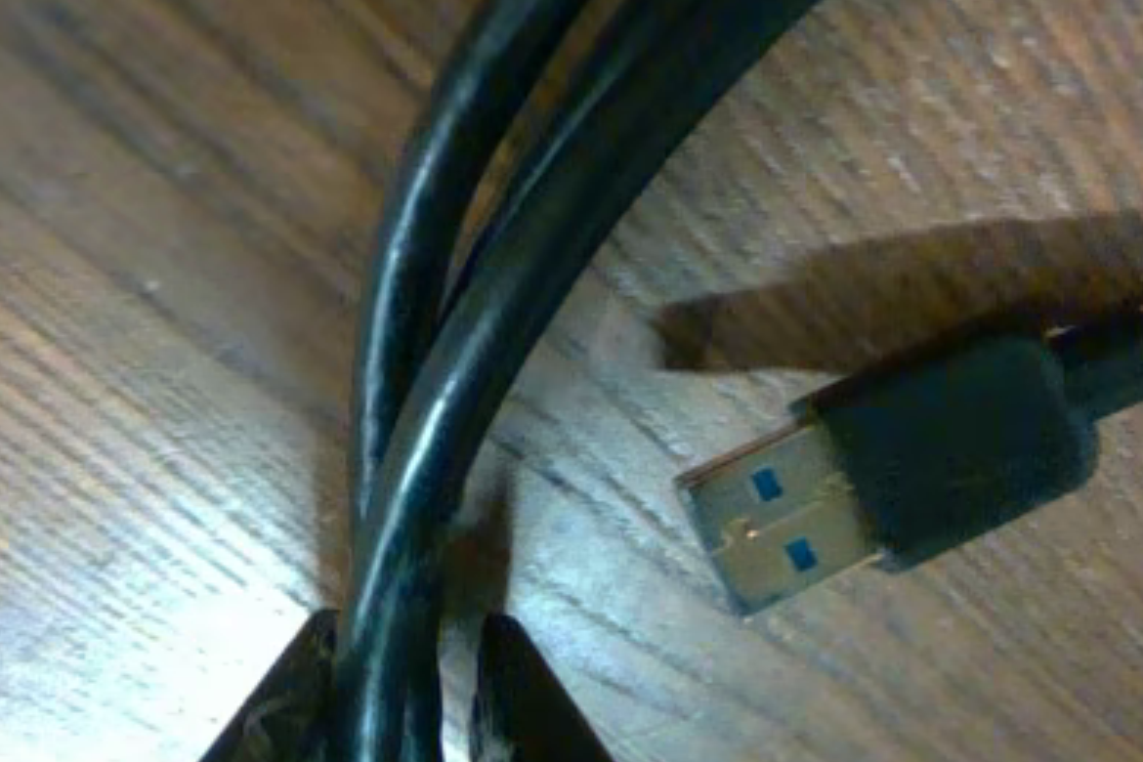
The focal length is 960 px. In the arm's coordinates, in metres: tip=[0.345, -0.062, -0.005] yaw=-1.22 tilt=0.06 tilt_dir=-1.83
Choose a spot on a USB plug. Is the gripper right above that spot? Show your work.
USB plug: pixel (871, 487)
Spot straight below the gripper: (424, 664)
Offset right in the image ≈ 0.040 m
Offset up in the image ≈ 0.023 m
Image right, in the arm's axes = (cos(yaw), sin(yaw)) = (cos(-1.22), sin(-1.22)) = (0.344, -0.939)
Image up, in the arm's axes = (-sin(yaw), cos(yaw)) = (0.939, 0.344)
Move = offset right × image right + offset up × image up = 0.040 × (0.344, -0.939) + 0.023 × (0.939, 0.344) = (0.035, -0.030) m
New position = tip + move = (0.345, -0.062) + (0.035, -0.030) = (0.380, -0.092) m
Length of the move = √(0.035² + (-0.030)²) = 0.046 m
Lined up (within 0.02 m)? 0.046 ≥ 0.02, so no
